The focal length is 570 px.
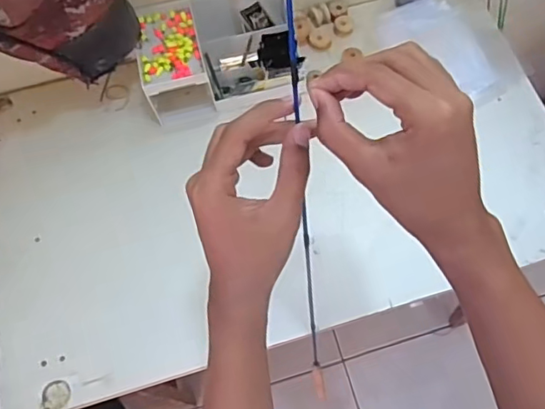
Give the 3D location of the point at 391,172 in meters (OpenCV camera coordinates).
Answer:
(0.068, -0.018, 0.321)

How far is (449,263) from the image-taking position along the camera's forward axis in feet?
1.10

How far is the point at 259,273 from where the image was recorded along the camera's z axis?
0.37m

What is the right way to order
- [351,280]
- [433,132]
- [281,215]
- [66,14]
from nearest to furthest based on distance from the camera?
[433,132] < [281,215] < [66,14] < [351,280]

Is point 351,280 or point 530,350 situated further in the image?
point 351,280

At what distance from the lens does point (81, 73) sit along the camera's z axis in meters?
0.76

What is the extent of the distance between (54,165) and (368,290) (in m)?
0.48

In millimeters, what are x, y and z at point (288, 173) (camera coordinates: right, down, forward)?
(10, -20, 363)

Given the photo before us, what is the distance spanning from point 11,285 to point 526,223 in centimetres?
68.8

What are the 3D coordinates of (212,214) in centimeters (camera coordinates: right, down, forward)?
(-3.7, 0.6, 36.0)

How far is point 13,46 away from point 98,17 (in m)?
0.10

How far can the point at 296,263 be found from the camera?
764 mm

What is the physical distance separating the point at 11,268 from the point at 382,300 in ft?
1.61

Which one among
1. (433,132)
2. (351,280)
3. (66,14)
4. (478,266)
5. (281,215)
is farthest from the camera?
(351,280)

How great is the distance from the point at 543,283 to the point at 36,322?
3.979ft

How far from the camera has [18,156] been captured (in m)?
0.86

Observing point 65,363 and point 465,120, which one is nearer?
point 465,120

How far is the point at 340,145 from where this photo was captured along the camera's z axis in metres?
0.33

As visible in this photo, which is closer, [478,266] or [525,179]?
[478,266]

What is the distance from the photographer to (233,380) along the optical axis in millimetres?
373

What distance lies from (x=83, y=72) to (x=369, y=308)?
486 mm

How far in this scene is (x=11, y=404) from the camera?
0.71 m

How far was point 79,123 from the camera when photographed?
0.87m
